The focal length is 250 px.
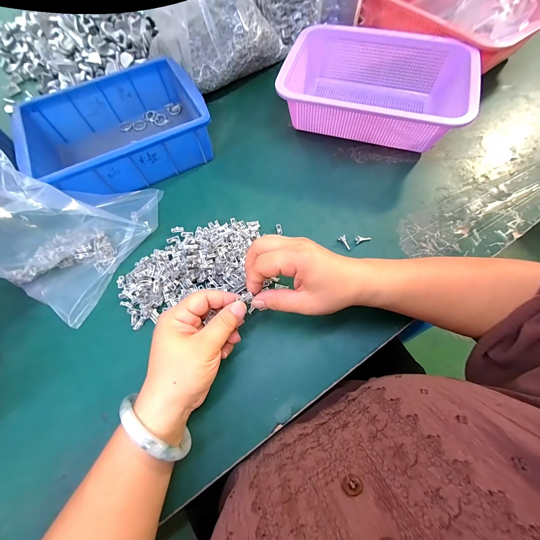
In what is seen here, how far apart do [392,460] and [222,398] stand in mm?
157

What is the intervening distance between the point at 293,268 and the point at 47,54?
0.65m

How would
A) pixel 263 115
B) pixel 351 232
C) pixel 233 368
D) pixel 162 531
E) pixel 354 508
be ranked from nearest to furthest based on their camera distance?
pixel 354 508 → pixel 233 368 → pixel 351 232 → pixel 263 115 → pixel 162 531

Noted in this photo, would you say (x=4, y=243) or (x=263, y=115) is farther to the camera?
(x=263, y=115)

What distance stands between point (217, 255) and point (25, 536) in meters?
0.31

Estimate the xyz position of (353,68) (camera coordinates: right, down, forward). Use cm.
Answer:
(14.4, -34.9, 43.0)

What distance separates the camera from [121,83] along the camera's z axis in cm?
39.0

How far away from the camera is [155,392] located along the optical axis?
18.9 cm

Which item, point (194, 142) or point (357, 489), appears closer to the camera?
point (357, 489)

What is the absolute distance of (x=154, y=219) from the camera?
1.137 feet

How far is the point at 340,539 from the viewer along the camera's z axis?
5.98 inches

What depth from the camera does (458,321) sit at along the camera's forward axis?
242 mm

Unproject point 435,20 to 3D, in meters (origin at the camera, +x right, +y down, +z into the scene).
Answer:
(0.253, -0.382, 0.380)

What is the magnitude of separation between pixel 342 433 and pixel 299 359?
0.08 m

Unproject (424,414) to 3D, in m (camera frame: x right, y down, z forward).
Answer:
(0.120, 0.112, 0.194)

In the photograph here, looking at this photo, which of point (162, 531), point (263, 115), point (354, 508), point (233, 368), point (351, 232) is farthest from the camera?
point (162, 531)

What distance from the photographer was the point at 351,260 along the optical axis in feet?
0.79

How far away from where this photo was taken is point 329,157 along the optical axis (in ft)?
1.26

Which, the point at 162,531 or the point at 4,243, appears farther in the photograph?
the point at 162,531

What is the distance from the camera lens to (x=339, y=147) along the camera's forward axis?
397 mm

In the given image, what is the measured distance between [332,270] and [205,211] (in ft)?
0.71

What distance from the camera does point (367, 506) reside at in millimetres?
162

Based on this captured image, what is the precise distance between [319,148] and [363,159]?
0.07 m
